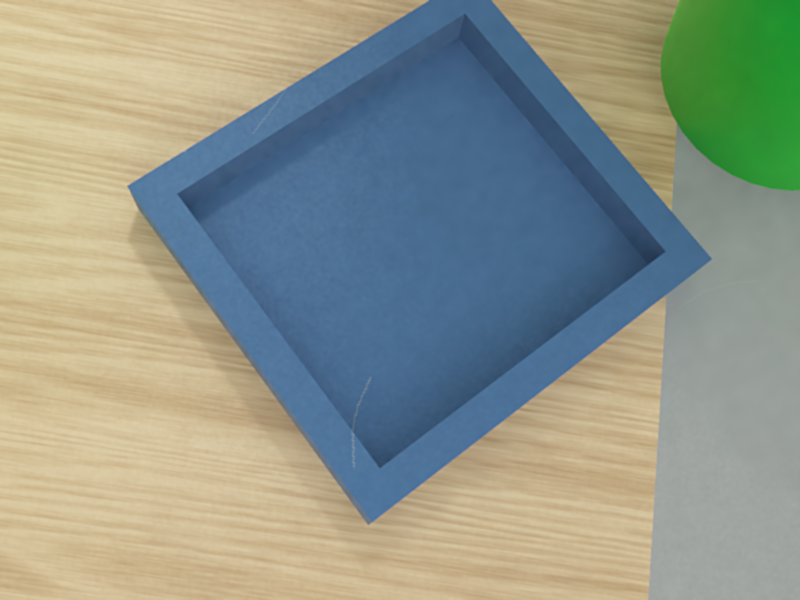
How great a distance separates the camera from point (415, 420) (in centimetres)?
20.9

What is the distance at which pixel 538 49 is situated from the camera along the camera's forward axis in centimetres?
24.2

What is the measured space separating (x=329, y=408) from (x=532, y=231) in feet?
0.223

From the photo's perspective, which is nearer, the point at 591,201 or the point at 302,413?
the point at 302,413

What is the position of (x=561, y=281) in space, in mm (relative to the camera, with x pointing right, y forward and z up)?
(39, 221, 4)

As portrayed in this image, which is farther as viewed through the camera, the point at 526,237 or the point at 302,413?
the point at 526,237

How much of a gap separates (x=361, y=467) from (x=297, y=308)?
42 millimetres

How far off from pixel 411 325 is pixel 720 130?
8.9 centimetres

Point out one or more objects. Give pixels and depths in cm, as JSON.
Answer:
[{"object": "tray", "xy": [416, 242], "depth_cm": 22.1}]

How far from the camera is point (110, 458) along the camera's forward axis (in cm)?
20.3

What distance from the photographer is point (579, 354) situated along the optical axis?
0.674ft

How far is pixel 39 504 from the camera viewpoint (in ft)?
0.652

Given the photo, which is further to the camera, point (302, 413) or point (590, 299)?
point (590, 299)

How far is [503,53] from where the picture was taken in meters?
0.225

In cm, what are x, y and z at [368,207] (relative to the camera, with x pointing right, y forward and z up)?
(-0.8, 22.2, 2.2)

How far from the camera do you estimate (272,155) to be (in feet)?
0.732

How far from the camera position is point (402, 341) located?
0.213 meters

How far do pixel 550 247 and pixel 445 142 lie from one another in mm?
37
